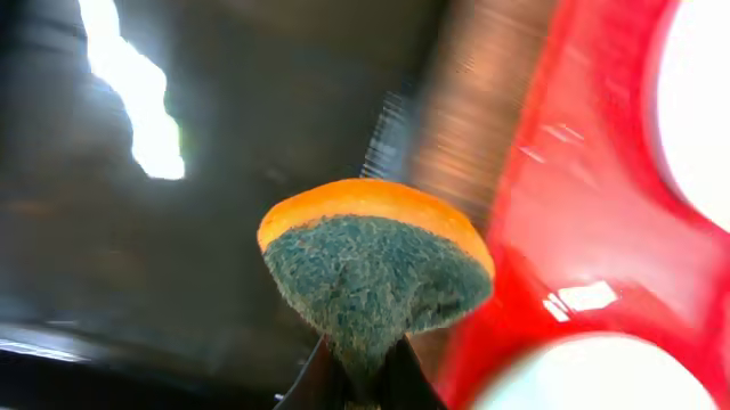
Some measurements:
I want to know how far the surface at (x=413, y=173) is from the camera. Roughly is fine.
8in
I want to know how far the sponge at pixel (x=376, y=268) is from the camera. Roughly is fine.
3in
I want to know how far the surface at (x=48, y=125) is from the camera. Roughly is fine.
7in
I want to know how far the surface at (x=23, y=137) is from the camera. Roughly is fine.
6in
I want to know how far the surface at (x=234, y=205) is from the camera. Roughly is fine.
7in
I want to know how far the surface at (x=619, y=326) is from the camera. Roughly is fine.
9in
